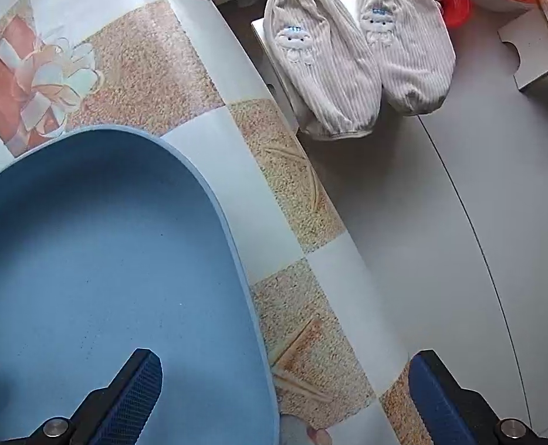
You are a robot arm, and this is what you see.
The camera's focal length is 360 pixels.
(1) Can you tell how far the table near (x=222, y=49) is from the camera? No need to be exact.
Solution: About 14 cm
(2) In this picture, how far from the camera is the surface at (x=365, y=431)? No need to be exact.
Solution: About 13 cm
(3) Okay, the surface at (x=342, y=62) versus the surface at (x=162, y=13): which one's closer to the camera?
Solution: The surface at (x=162, y=13)
(4) How far is the surface at (x=222, y=299) to the table near (x=222, y=49)? No need to be exact.
Solution: About 10 cm
(5) Compared with the surface at (x=411, y=327), is the surface at (x=204, y=128) closer to the camera? True or false?
Solution: True
